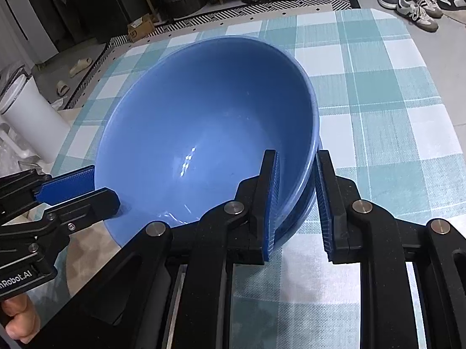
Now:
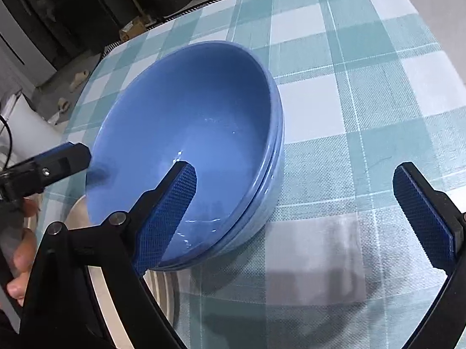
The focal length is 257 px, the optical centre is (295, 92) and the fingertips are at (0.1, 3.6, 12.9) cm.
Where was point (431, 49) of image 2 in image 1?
[434, 101]
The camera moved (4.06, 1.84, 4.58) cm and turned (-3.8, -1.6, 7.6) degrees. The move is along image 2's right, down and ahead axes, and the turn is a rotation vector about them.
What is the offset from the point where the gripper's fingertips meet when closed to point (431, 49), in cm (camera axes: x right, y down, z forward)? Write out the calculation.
Match in image 1: (434, 101)
Lens distortion: too large to triangulate
Estimated depth ≈ 28.3 cm
Right of the camera ≈ 16.9 cm
Down from the camera ≈ -5.4 cm
From the fingertips = (right, down, depth) − fingertips = (16.9, -5.4, 28.3) − (0.1, 3.6, 12.9) = (16.8, -9.0, 15.4) cm
Between the fingers? no
